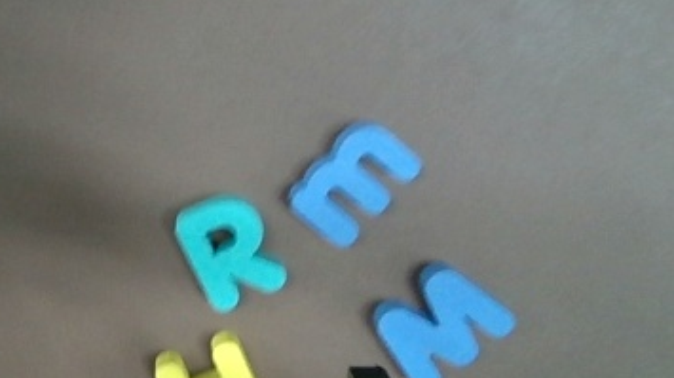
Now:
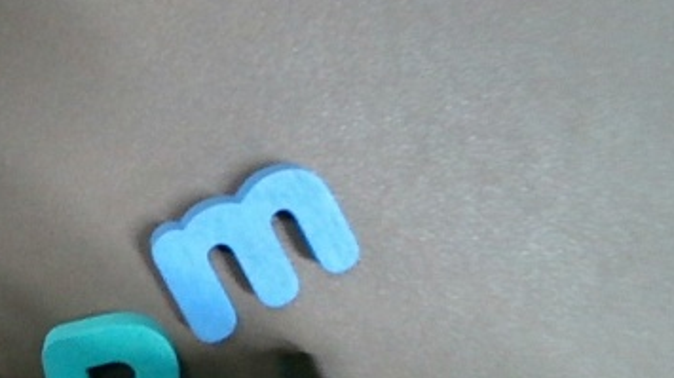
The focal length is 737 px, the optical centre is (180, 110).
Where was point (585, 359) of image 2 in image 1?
[540, 170]
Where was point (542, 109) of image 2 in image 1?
[478, 7]
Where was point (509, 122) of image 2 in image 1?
[456, 22]
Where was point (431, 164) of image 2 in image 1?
[405, 62]
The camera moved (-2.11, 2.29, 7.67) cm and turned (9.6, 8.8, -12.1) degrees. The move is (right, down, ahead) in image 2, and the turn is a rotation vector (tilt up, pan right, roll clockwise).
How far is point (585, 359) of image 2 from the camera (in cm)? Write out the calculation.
Match in image 1: (540, 170)
Lens distortion: small
With the camera's turn undone = (540, 170) rotated by (-9.6, -8.8, 12.1) degrees = (387, 351)
Parallax in x = 387 - 585 = -198 px
Pixels from centre = 387 - 180 = 207 px
Depth = (focal length × move right - pixels from centre × move ahead) / parallax = (737 × (-2.11) - 207 × 7.67) / (-198) = (-1555.07 - 1587.69) / (-198) = -3142.76 / (-198) = 15.9 cm
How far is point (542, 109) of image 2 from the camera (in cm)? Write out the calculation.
Match in image 1: (478, 7)
Lens distortion: small
With the camera's turn undone = (478, 7) rotated by (-9.6, -8.8, 12.1) degrees = (354, 182)
Parallax in x = 354 - 542 = -188 px
Pixels from centre = 354 - 180 = 174 px
Depth = (focal length × move right - pixels from centre × move ahead) / parallax = (737 × (-2.11) - 174 × 7.67) / (-188) = (-1555.07 - 1334.58) / (-188) = -2889.65 / (-188) = 15.4 cm
